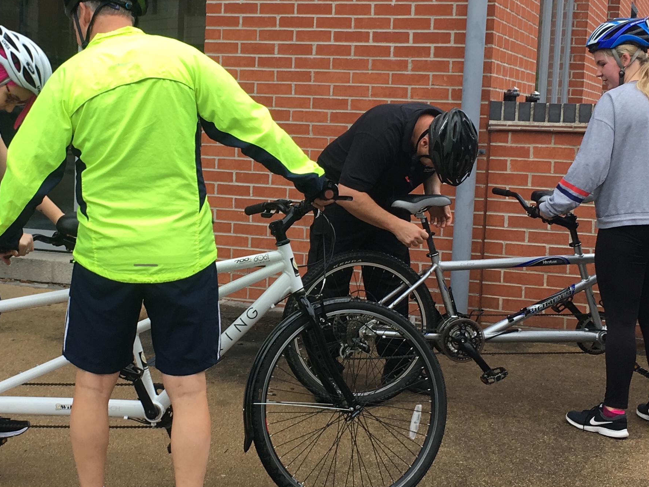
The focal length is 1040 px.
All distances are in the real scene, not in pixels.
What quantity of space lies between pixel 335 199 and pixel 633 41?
1.92m

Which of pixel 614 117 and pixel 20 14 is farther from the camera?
pixel 20 14

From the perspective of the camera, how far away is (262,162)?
130 inches

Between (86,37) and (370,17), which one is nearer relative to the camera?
(86,37)

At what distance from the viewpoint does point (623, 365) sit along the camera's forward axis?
480 cm

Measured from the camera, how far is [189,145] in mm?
3234

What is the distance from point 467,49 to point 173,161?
11.6 ft

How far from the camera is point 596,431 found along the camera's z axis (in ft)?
16.1

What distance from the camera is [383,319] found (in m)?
3.82

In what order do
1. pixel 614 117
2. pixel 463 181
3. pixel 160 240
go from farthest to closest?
1. pixel 463 181
2. pixel 614 117
3. pixel 160 240

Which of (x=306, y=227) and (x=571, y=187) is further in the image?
(x=306, y=227)

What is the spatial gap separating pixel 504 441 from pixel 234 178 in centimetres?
290

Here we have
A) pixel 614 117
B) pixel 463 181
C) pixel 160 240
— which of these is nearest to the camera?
pixel 160 240

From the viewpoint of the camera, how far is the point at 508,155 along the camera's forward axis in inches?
252

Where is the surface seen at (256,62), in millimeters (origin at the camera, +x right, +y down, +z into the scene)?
(-449, -1186, 6796)

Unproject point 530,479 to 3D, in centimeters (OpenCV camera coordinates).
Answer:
(83, 95, 431)

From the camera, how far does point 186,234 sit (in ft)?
10.6

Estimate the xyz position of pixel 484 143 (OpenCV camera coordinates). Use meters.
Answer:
(0.98, -0.61, 6.45)

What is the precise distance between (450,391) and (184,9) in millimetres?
3418

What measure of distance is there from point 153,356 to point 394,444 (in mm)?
1205

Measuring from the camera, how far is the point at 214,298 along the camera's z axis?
336 cm

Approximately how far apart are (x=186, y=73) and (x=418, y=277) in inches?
89.5

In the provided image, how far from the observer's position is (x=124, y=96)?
122 inches
